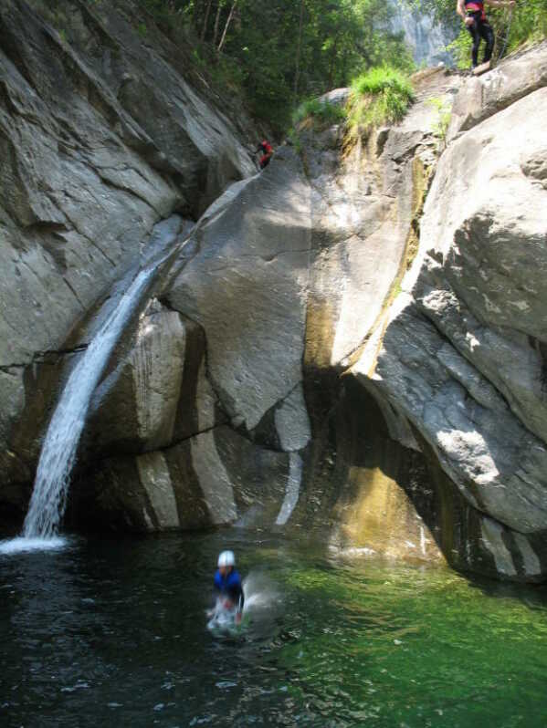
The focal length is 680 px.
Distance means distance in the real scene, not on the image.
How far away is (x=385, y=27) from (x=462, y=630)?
134 ft

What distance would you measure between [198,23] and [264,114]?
474cm

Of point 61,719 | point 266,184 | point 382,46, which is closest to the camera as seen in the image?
point 61,719

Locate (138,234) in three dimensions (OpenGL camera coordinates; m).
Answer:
(-2.97, 2.84, -14.95)

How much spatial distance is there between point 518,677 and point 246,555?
4.19 meters

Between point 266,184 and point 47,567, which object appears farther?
point 266,184

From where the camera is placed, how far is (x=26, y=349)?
11.6 meters

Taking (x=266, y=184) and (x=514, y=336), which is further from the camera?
(x=266, y=184)

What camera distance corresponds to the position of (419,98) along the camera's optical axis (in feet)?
43.0

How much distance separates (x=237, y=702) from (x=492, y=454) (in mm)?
4494

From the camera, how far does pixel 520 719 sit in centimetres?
545

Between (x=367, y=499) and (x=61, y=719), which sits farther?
(x=367, y=499)

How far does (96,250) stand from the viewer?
13820 millimetres

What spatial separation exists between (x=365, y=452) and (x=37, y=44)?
1176 cm

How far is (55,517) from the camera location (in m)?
10.8

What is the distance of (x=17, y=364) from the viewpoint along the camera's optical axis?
1136 cm

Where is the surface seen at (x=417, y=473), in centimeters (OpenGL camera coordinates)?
(210, -159, -991)

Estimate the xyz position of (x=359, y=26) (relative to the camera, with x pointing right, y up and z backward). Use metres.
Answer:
(3.87, 15.24, -30.66)

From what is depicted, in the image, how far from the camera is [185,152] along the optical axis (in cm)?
1775

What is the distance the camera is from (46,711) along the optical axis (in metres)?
5.41

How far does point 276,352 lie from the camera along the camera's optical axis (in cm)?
1136

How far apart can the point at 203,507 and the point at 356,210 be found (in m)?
5.84

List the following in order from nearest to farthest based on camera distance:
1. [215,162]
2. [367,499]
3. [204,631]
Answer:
1. [204,631]
2. [367,499]
3. [215,162]
